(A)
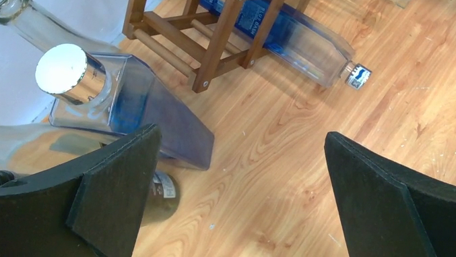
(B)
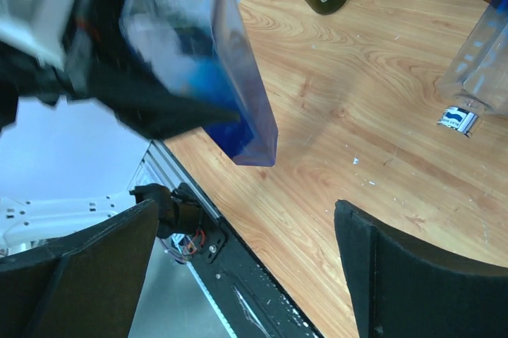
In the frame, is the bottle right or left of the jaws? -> right
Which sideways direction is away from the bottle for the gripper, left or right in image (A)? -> right
